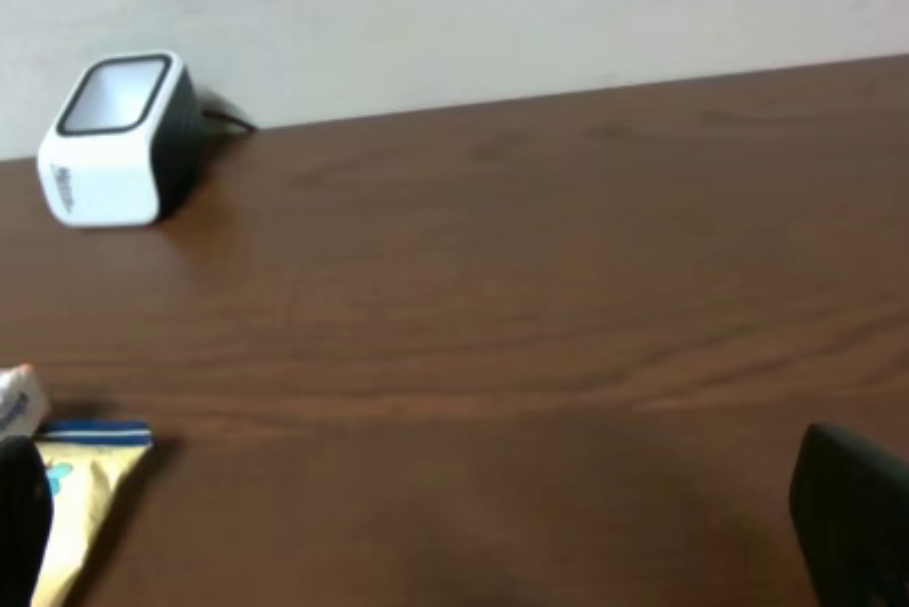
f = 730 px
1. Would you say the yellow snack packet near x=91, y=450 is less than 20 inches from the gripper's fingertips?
Yes
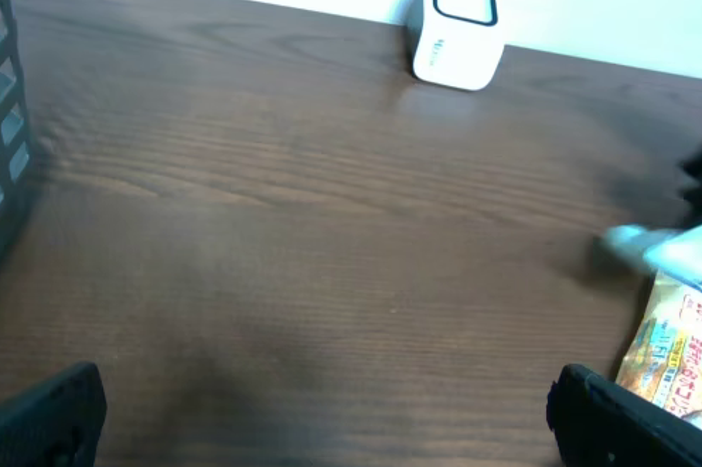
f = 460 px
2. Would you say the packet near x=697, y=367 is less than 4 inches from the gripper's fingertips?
No
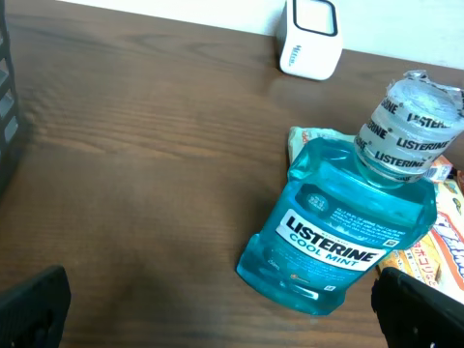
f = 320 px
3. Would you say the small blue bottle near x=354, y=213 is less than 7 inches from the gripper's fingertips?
Yes
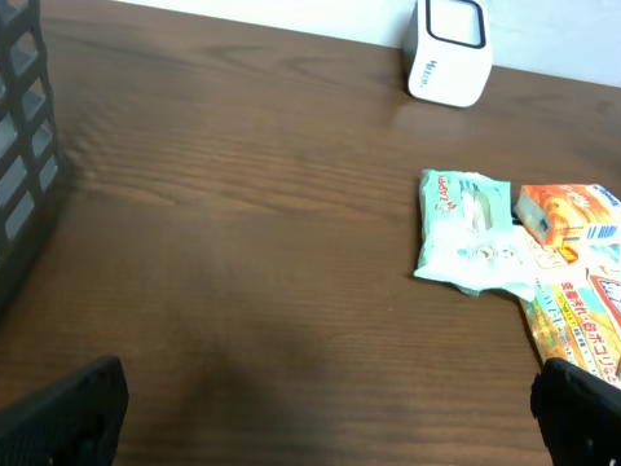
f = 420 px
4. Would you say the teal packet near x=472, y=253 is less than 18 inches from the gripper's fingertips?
Yes
